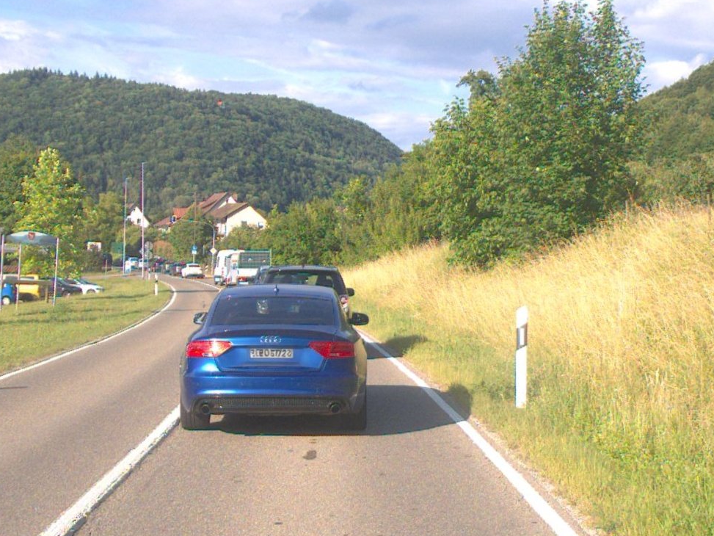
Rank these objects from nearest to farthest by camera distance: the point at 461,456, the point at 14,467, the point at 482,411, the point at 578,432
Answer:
the point at 14,467 → the point at 461,456 → the point at 578,432 → the point at 482,411

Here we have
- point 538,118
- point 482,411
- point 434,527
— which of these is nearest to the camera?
point 434,527

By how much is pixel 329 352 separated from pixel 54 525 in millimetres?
3978

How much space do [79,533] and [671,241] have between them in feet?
66.4

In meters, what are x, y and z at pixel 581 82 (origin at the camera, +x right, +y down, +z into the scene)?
(6.36, -5.00, 33.39)

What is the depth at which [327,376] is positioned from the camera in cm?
1067

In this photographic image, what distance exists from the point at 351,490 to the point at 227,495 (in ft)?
2.85

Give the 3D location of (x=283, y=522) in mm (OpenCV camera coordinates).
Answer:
(-457, 1510, 7401)

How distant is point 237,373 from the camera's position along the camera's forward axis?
1071 cm

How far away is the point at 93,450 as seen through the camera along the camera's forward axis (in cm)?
1019

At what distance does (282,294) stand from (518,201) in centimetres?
2461

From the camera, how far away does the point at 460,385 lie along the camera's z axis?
15.2 m

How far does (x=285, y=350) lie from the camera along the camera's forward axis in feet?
35.4

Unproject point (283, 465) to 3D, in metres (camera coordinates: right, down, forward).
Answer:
(-0.59, 1.51, 9.49)

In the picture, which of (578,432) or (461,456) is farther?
(578,432)

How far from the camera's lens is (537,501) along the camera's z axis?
803cm

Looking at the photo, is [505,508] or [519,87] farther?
[519,87]

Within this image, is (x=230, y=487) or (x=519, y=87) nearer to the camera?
(x=230, y=487)

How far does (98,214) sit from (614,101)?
38.3 meters

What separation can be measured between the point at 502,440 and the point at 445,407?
259 centimetres

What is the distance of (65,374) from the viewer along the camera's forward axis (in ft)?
57.1

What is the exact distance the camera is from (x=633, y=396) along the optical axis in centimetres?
1095

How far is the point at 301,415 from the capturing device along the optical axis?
428 inches
